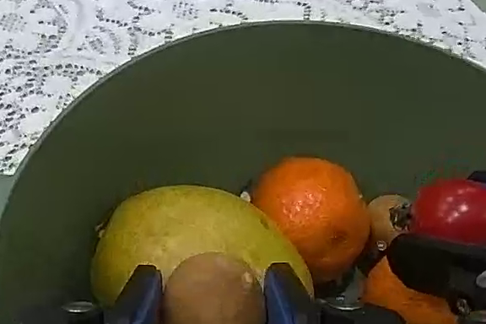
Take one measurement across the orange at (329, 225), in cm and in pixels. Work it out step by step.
Real span ≈ 4.6 cm
Edge pixels: (280, 160), (356, 262)
Span in the image = √((356 - 280)² + (262 - 160)²) = 127 px
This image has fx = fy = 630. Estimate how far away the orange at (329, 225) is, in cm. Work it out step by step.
Depth = focal length × real span / span in the image = 630 × 4.6 / 127 = 22.8 cm
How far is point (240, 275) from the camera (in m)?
0.15
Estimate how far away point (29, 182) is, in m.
0.16
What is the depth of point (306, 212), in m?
0.21
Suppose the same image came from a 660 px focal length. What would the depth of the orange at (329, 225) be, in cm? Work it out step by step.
Depth = focal length × real span / span in the image = 660 × 4.6 / 127 = 23.9 cm
